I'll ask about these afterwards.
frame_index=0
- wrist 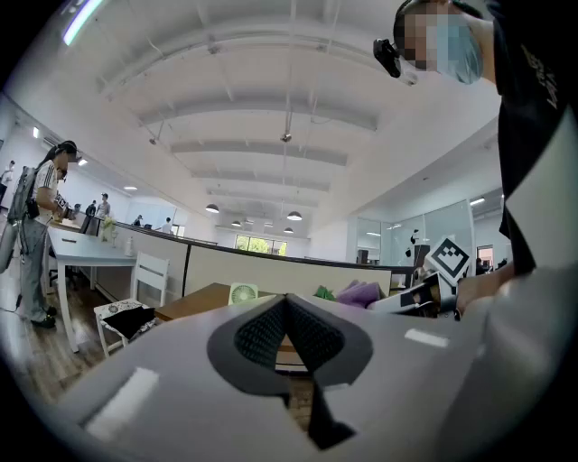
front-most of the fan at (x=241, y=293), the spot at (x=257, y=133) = the fan at (x=241, y=293)
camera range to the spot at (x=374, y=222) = 406 cm
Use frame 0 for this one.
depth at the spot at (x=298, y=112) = 208 cm
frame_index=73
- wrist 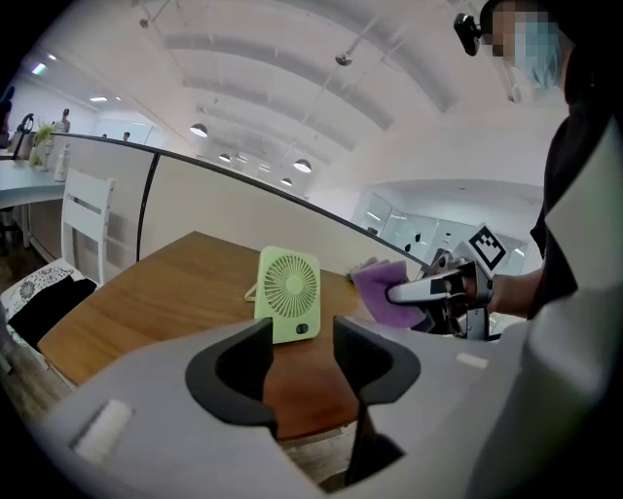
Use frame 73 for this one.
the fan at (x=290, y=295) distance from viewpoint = 25 cm
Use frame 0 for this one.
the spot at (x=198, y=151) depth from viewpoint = 328 cm
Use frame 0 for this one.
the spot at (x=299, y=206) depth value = 593 cm
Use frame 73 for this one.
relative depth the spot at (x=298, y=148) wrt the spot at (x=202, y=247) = 412 cm
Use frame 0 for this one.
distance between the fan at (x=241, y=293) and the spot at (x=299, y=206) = 556 cm
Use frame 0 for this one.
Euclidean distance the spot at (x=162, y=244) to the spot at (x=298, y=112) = 291 cm
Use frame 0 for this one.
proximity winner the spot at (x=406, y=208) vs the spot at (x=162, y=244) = the spot at (x=162, y=244)
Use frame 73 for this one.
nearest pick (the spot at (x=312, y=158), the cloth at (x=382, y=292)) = the cloth at (x=382, y=292)
